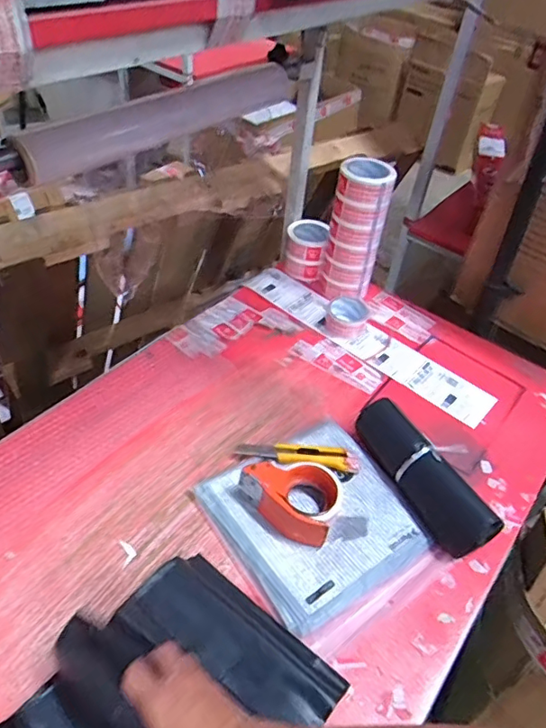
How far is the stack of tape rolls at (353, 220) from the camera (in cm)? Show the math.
Edge pixels: (369, 157), (343, 296)
Physical size ≈ 29.3 cm
Apparent size = √((369 − 343)² + (296 − 157)²) = 141 px
Focal length ≈ 540 px
Distance = focal length × physical size / apparent size = 540 × 29.3 / 141 = 112.2 cm
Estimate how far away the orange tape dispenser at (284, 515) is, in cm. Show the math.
Edge pixels: (239, 486), (341, 486)
Physical size ≈ 14.8 cm
Apparent size = 341 − 239 = 102 px
Distance = focal length × physical size / apparent size = 540 × 14.8 / 102 = 78.4 cm
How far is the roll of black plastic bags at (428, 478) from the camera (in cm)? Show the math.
Edge pixels: (359, 413), (481, 547)
Physical size ≈ 28.3 cm
Apparent size = √((481 − 359)² + (547 − 413)²) = 181 px
Distance = focal length × physical size / apparent size = 540 × 28.3 / 181 = 84.4 cm
